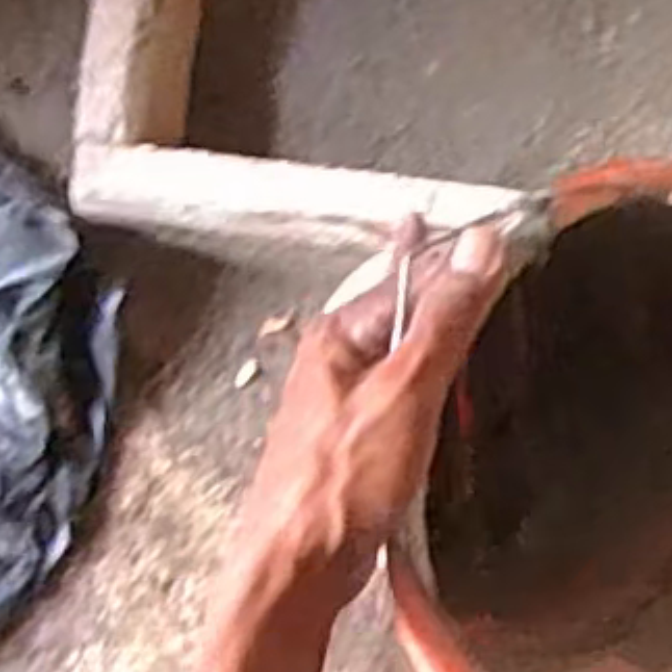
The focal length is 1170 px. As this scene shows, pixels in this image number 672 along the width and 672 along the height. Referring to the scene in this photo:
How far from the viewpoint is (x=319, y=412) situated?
39.8 cm

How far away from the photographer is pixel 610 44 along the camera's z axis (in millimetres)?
681

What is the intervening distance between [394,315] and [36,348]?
1.014ft

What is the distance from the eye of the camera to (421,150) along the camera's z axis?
2.232 feet

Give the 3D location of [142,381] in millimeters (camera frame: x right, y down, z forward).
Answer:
(-108, 26, 682)

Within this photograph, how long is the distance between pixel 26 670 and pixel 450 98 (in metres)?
0.408

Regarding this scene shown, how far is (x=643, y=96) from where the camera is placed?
2.216 ft

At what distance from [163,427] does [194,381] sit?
31 mm

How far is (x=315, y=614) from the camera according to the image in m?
0.392

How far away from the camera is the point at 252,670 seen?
14.59 inches

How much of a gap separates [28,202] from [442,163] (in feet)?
0.779

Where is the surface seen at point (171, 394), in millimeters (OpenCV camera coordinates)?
(-92, 33, 685)

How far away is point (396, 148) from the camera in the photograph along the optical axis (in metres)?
0.681

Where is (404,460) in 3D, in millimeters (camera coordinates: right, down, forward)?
(24, 42, 393)

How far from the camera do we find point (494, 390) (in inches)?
25.47

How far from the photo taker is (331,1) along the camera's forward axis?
69.1 cm

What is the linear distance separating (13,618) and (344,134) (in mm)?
333
